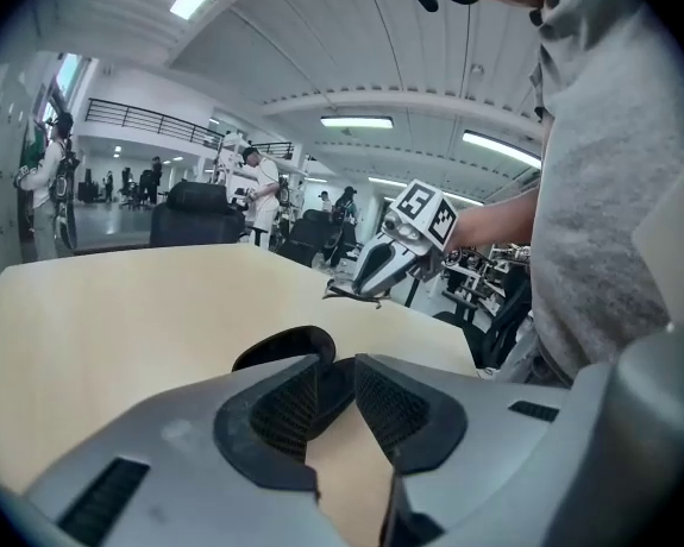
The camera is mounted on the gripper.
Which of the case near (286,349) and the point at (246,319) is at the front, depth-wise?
the case near (286,349)
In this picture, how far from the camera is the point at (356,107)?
2158 mm
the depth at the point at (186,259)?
478 mm
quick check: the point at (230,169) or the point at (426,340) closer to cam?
the point at (426,340)
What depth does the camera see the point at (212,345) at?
239 mm
